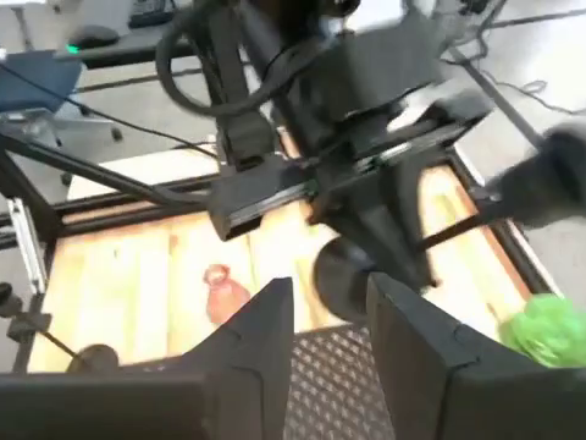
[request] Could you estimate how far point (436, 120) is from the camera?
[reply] 24.3 centimeters
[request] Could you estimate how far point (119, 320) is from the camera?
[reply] 58.7 centimeters
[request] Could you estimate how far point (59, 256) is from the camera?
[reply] 67.3 centimeters
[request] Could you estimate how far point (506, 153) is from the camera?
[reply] 194.3 centimeters
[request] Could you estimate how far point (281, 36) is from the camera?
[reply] 22.7 centimeters
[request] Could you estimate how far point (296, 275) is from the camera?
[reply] 61.3 centimeters
